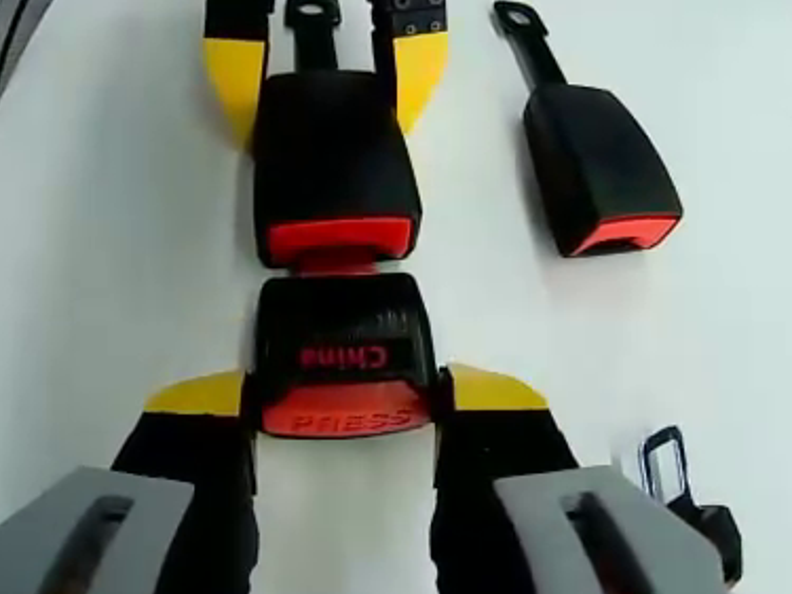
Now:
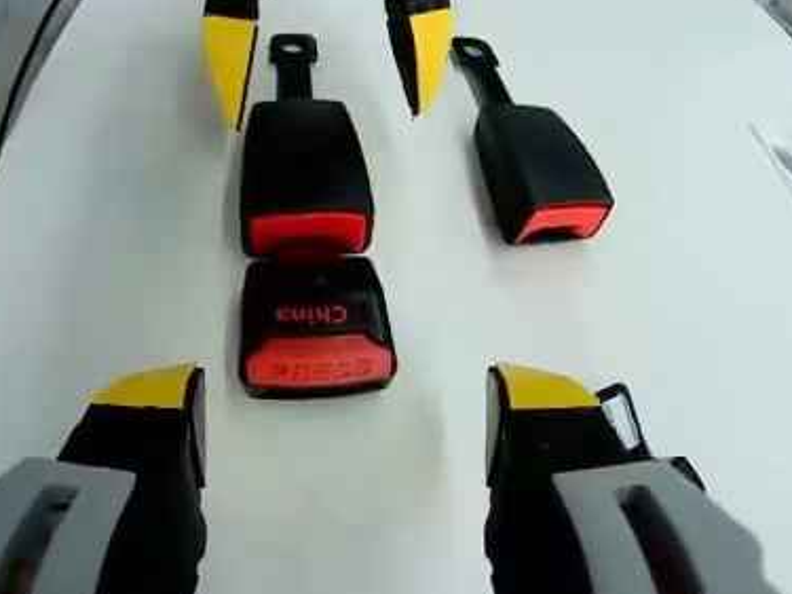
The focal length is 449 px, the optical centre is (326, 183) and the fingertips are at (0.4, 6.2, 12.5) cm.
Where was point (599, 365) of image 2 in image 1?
[652, 401]
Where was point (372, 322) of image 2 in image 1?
[416, 364]
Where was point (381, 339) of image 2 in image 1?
[425, 381]
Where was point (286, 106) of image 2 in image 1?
[306, 80]
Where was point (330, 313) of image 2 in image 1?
[365, 356]
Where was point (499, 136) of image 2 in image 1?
[555, 127]
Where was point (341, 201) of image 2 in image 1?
[377, 202]
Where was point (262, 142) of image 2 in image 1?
[278, 132]
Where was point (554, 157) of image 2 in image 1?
[619, 156]
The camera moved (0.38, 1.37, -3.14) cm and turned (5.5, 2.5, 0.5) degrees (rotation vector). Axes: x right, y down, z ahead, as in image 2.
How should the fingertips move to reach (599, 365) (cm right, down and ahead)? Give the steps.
Match in image 1: (652, 401)
Lens distortion: too large to triangulate
Depth by eye ≈ 15.2 cm
Right of the camera ≈ 11.5 cm
Down from the camera ≈ 7.6 cm
From the fingertips = (right, down, depth) - fingertips = (11.5, 7.6, 15.2) - (0.4, 6.2, 12.5) = (11.1, 1.4, 2.7) cm
Between the fingers? no
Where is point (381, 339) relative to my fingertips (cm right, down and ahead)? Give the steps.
Match in image 1: (425, 381)
Lens distortion: too large to triangulate
Depth by eye ≈ 13.2 cm
Right of the camera ≈ 1.7 cm
Down from the camera ≈ 4.8 cm
From the fingertips = (right, down, depth) - fingertips = (1.7, 4.8, 13.2) - (0.4, 6.2, 12.5) = (1.3, -1.4, 0.7) cm
Between the fingers? maybe
